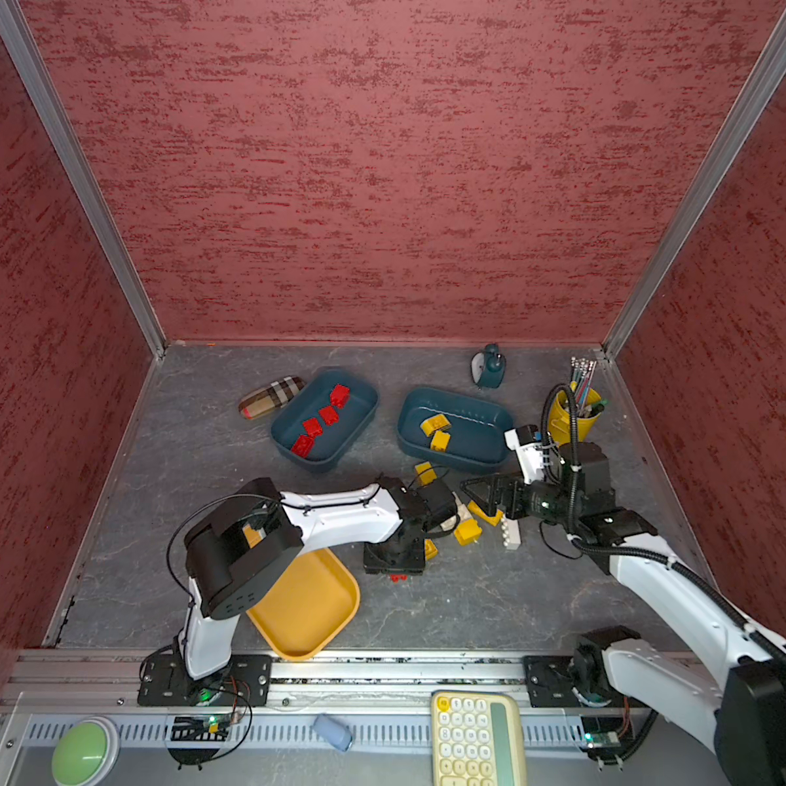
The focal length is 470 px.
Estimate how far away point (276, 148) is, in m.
0.887
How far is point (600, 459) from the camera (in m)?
0.651
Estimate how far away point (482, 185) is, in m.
0.946
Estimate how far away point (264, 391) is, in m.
1.102
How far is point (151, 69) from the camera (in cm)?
79.3
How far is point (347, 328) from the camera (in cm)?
124.8
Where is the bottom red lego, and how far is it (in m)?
(340, 395), 1.107 m
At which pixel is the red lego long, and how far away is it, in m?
(303, 443), 1.019 m
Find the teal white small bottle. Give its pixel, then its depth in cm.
(488, 367), 110.3 cm
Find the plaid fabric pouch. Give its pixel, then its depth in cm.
(270, 397), 109.6 cm
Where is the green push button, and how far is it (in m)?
(88, 744), 0.685 m
